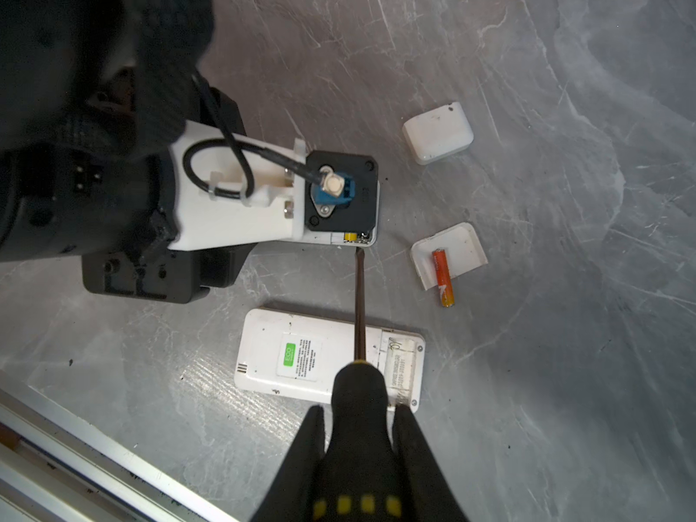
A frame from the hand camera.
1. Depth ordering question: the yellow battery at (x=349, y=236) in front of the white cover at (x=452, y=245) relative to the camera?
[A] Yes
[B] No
A
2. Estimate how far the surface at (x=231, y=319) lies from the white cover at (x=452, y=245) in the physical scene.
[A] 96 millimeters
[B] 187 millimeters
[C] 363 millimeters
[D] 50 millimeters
B
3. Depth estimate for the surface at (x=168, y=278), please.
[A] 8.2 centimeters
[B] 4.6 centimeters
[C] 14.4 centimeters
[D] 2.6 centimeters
C
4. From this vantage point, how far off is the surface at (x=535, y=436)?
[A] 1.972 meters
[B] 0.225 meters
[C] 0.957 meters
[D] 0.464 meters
B
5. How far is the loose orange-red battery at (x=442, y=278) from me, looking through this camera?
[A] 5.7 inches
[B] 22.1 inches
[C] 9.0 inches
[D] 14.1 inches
C
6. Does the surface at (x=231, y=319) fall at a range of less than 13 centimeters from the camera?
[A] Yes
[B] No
B
